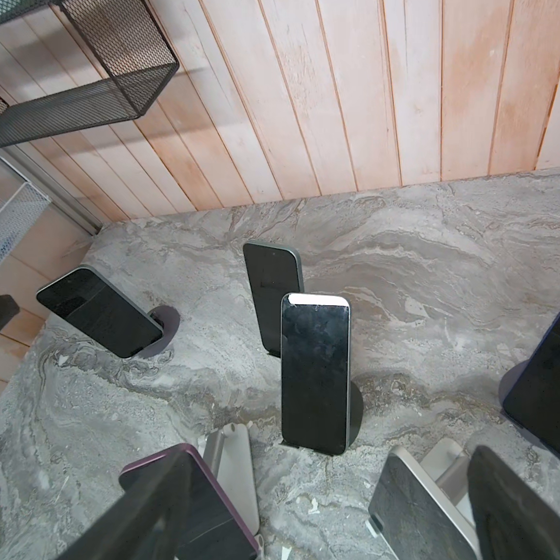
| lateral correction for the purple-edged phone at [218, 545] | Left. |
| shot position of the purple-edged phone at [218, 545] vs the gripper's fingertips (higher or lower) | Lower. |
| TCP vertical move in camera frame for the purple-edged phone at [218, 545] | Down. |
